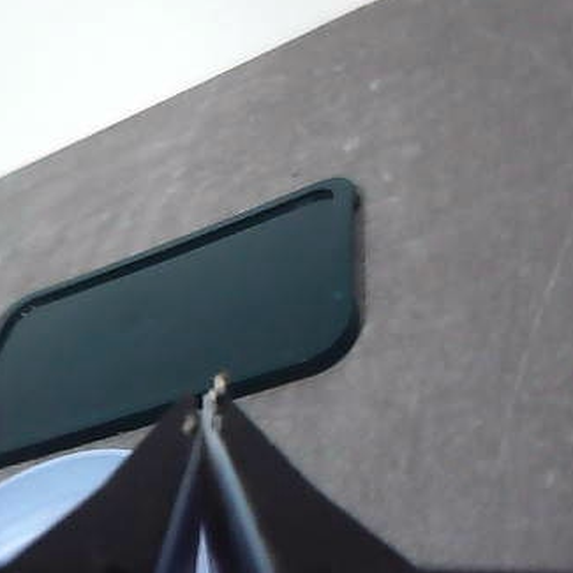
Given the gripper's current pointing direction, how far ahead of the fingertips is the tray at (x=164, y=318)?
(a) 1357 millimetres (b) 142 millimetres (c) 640 millimetres (d) 302 millimetres

(d)

Estimate the sideways and vertical offset of the plate at (x=6, y=529) from the gripper's line of sight.
(a) 87 millimetres right, then 163 millimetres up (b) 87 millimetres left, then 163 millimetres up (c) 87 millimetres left, then 163 millimetres down (d) 87 millimetres right, then 163 millimetres down

(c)

Estimate the left/right move needed to align the gripper with the tray at (x=164, y=318).
(a) 23 millimetres right (b) 23 millimetres left

(b)

Camera distance of the plate at (x=6, y=529)?
(a) 159 millimetres (b) 348 millimetres

(b)

